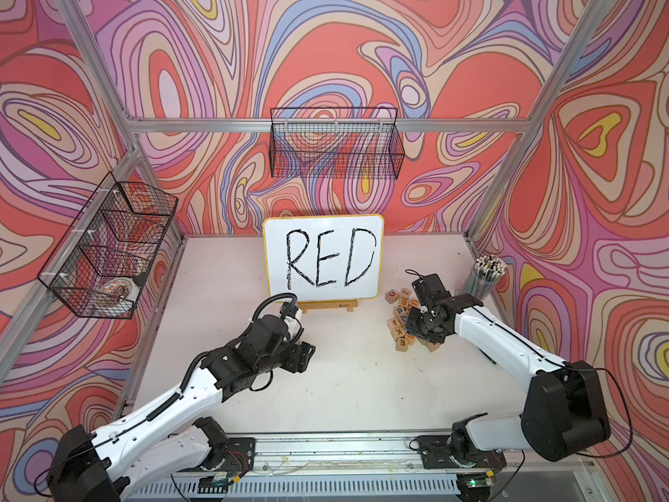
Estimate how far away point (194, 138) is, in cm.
95.7
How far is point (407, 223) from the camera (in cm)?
123.0
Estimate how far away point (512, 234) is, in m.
1.01
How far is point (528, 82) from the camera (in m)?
0.84
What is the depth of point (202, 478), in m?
0.72
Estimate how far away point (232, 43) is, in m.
0.78
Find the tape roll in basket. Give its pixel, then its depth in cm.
(127, 288), 73.7 cm
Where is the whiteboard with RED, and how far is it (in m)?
(308, 258), 0.914 m
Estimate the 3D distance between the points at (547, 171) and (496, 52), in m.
0.34
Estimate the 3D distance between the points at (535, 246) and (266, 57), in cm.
93.1
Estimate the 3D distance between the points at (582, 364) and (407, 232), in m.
0.85
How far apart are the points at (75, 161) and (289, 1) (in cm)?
63.2
